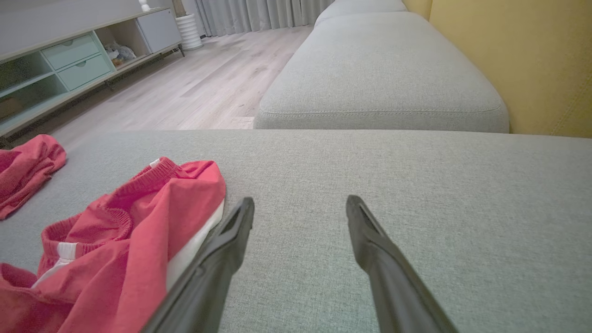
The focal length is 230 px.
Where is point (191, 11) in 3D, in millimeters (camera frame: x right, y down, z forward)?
(-1445, -2395, 3054)

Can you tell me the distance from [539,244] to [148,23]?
305.7 centimetres

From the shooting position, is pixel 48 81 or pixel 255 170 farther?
pixel 48 81

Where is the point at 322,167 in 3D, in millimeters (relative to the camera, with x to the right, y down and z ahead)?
(32, -22, 281)

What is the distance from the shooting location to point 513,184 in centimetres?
22.6

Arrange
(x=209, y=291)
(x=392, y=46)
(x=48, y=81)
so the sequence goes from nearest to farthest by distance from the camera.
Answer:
(x=209, y=291)
(x=392, y=46)
(x=48, y=81)

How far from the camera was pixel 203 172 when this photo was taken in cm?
27.8

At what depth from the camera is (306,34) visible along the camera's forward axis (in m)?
2.665

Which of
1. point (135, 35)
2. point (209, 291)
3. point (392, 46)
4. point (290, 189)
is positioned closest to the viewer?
point (209, 291)

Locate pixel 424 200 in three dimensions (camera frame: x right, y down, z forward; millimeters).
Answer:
(126, 14, 223)

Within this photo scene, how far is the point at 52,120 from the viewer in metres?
1.752

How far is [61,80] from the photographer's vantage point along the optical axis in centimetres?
155.8

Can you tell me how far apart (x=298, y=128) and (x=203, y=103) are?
1.255 meters

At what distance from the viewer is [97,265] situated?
163 millimetres

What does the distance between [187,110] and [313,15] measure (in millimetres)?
2576

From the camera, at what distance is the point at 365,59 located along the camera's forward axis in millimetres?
601

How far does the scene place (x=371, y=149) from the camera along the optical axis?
0.305m

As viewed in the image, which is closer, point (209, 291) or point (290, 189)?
point (209, 291)

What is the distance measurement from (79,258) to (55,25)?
2.743m

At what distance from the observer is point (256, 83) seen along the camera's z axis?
165.6 cm

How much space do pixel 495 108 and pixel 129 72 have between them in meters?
3.166

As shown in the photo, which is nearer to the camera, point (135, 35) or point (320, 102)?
point (320, 102)

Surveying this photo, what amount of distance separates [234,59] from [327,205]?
248.7cm
